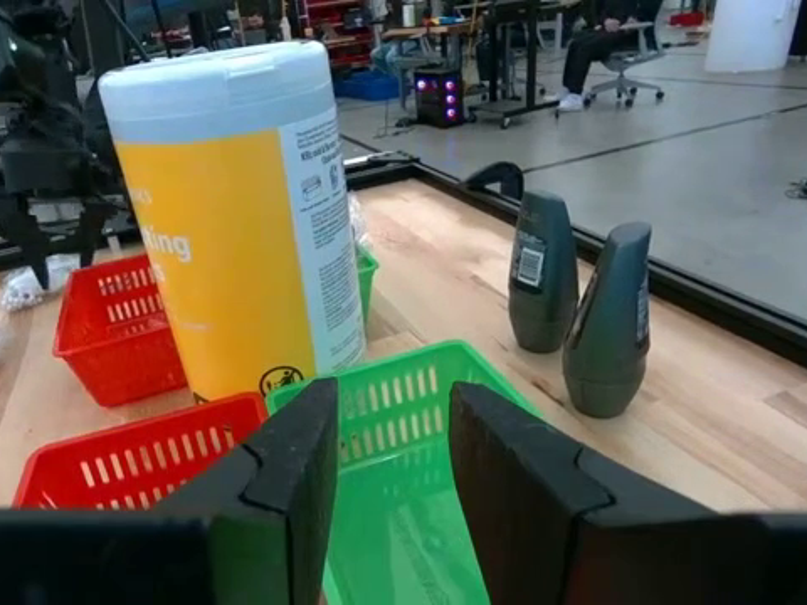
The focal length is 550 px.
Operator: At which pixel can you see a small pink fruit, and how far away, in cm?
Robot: not found
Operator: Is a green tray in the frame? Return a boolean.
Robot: true
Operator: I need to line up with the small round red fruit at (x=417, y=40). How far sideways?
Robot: can't see any small round red fruit
